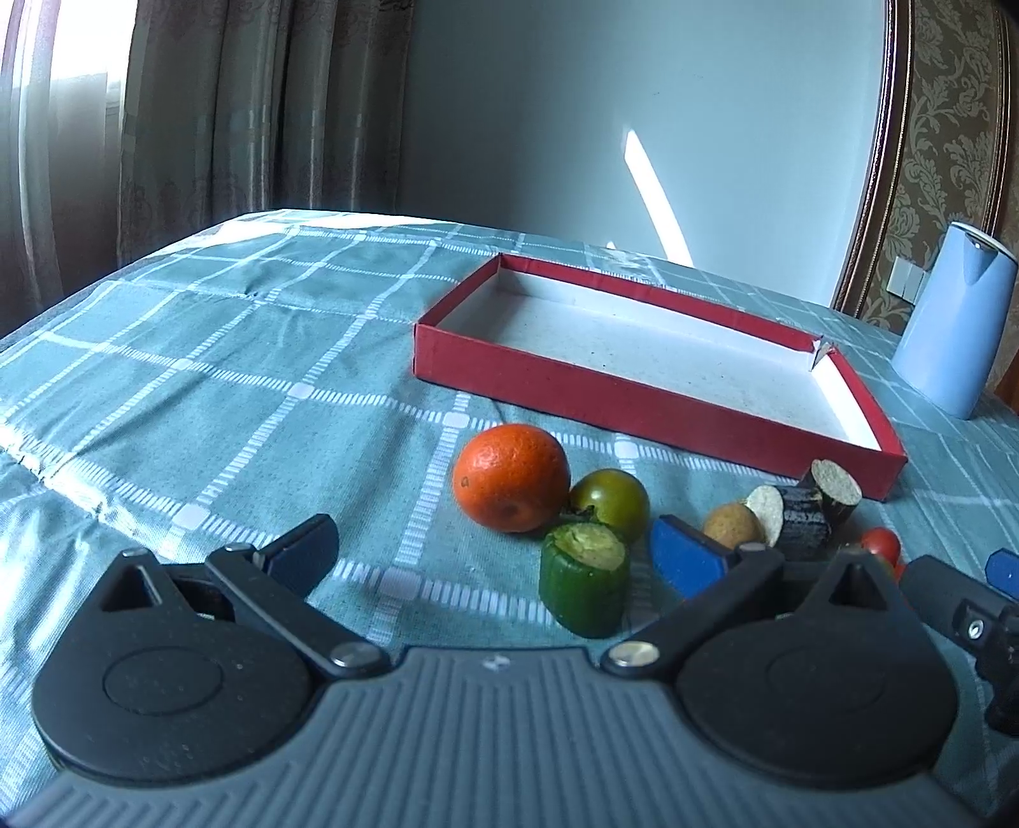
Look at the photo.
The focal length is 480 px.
From this photo, how wide is the orange, in m? Leave out the unit.
Answer: 0.043
Camera-to-green cucumber chunk range, in m? Leave out the unit.
Answer: 0.141
